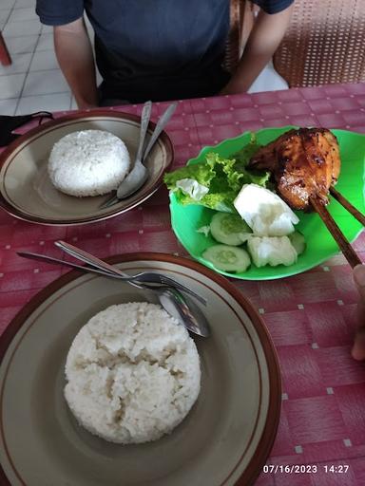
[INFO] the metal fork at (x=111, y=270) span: 7 inches
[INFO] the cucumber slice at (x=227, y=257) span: 2 inches
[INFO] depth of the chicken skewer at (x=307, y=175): 25 inches
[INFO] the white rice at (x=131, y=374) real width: 4 inches
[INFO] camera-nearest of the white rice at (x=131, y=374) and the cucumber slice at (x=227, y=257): The white rice
